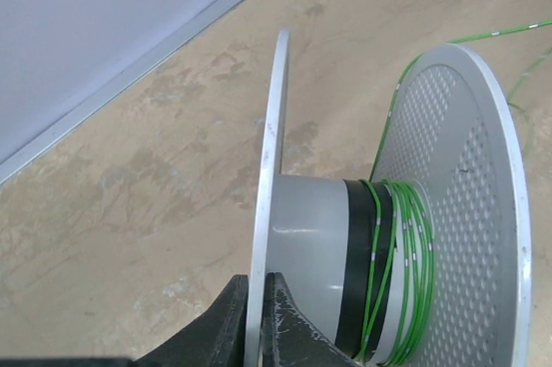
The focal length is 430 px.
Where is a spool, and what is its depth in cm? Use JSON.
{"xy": [450, 155], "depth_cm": 14.9}
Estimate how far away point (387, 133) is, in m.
0.213
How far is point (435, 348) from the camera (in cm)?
14.6
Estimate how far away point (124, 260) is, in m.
0.461
